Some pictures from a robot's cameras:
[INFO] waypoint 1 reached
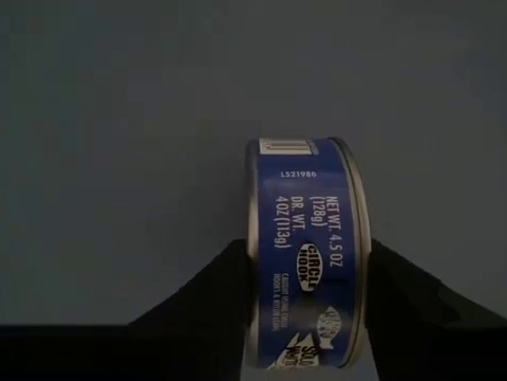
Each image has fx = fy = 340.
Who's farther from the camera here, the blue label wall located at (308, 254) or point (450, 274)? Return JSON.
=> {"result": "point (450, 274)"}
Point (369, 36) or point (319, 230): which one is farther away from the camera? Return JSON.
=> {"result": "point (369, 36)"}
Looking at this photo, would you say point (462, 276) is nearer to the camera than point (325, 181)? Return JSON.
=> {"result": false}
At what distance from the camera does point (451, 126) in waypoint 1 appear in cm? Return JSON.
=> {"result_cm": 17.5}
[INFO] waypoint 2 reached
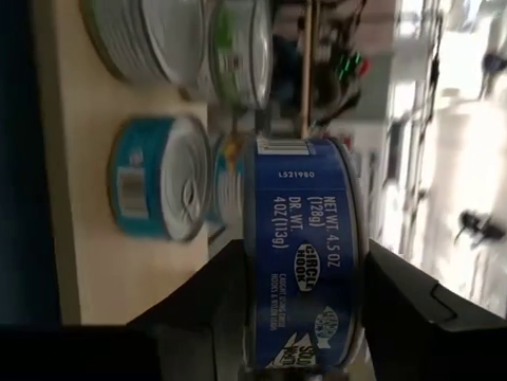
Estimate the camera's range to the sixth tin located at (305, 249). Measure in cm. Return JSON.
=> {"result_cm": 9.5}
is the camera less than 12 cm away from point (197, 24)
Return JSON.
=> {"result": false}
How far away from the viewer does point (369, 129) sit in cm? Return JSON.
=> {"result_cm": 339.8}
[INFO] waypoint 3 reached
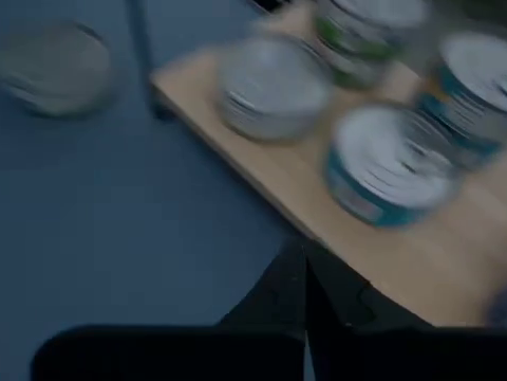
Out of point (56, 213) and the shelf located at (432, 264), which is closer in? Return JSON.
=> {"result": "shelf located at (432, 264)"}
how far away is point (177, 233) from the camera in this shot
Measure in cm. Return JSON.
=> {"result_cm": 25.2}
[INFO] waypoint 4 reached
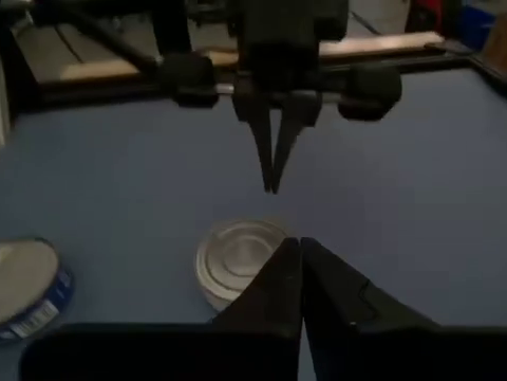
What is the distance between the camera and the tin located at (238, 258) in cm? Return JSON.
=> {"result_cm": 28.1}
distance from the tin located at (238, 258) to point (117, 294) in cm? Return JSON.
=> {"result_cm": 10.9}
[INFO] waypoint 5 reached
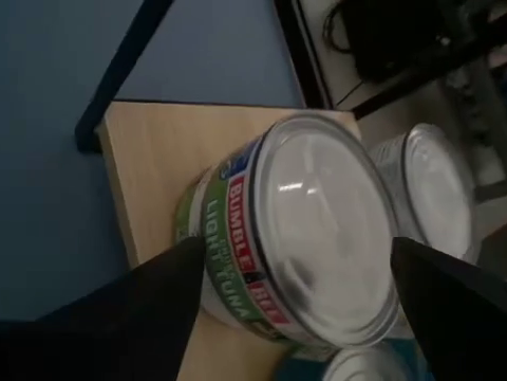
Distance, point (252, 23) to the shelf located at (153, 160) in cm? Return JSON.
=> {"result_cm": 20.0}
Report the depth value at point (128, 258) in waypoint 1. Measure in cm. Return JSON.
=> {"result_cm": 17.2}
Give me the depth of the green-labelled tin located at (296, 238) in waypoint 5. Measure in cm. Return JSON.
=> {"result_cm": 11.0}
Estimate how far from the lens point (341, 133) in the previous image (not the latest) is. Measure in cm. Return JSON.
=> {"result_cm": 45.8}
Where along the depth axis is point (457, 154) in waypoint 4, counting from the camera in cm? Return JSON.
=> {"result_cm": 40.8}
